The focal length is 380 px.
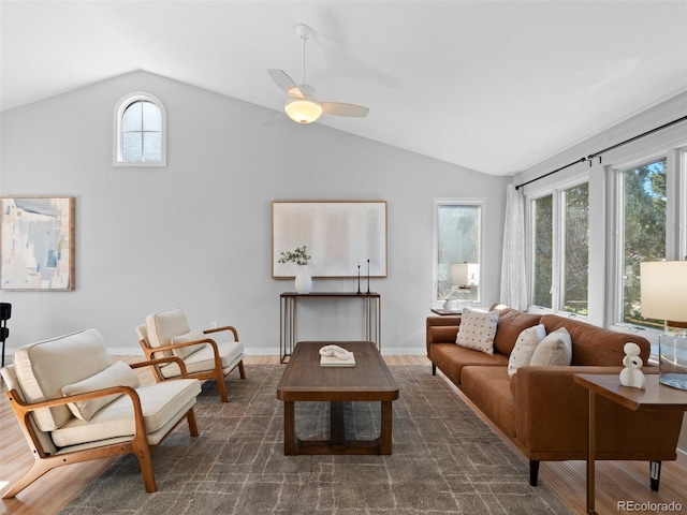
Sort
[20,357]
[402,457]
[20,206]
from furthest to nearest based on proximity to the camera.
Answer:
1. [20,206]
2. [402,457]
3. [20,357]

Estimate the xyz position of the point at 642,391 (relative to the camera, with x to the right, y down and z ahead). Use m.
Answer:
(1.35, 0.61, 1.71)

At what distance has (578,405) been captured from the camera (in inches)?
80.6

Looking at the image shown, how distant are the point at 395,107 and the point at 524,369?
303cm

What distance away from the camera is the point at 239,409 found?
321cm

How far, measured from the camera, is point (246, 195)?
517cm

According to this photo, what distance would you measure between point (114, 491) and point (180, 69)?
180 inches

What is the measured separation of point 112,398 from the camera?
2342mm

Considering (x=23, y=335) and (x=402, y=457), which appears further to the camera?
(x=23, y=335)

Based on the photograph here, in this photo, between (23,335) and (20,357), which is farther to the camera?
(23,335)

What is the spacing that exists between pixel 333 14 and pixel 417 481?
10.6 ft

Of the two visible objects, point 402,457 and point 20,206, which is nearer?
point 402,457

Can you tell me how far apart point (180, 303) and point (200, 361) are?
1.98 m

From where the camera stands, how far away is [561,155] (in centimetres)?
408

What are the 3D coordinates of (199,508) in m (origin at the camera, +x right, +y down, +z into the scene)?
(-0.73, 1.27, 1.90)

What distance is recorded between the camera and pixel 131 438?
2.06 metres

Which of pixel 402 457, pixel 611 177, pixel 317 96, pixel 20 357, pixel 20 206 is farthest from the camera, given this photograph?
pixel 20 206

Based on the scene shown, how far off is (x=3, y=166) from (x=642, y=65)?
7.11m

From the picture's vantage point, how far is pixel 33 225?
5.09 meters

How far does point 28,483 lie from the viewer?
199 cm

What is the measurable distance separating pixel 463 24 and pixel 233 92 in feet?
11.1

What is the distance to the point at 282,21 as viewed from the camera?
10.5 feet

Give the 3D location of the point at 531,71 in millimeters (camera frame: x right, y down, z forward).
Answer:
(1426, -1409, 2850)
